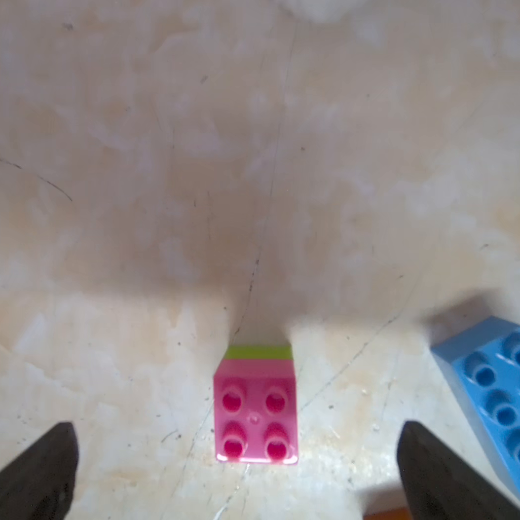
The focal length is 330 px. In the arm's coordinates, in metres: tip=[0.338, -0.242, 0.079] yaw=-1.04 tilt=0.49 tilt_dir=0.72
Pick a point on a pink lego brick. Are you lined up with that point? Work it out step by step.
Pink lego brick: at (254, 386)
Where the gripper would land: (243, 397)
Error right in the picture ~ 0.004 m
Error up in the picture ~ 0.005 m
Picture right, in the arm's axes = (cos(yaw), sin(yaw)) = (cos(-1.04), sin(-1.04)) = (0.506, -0.862)
Picture up, in the arm's axes = (-sin(yaw), cos(yaw)) = (0.862, 0.506)
Move = error right * picture right + error up * picture up = 0.004 * (0.506, -0.862) + 0.005 * (0.862, 0.506) = (0.006, -0.001) m
Target = tip + move = (0.338, -0.242) + (0.006, -0.001) = (0.344, -0.243) m
Distance to move = sqrt(0.006**2 + (-0.001)**2) = 0.006 m
Lined up (within 0.02 m)? 0.006 < 0.02, so yes
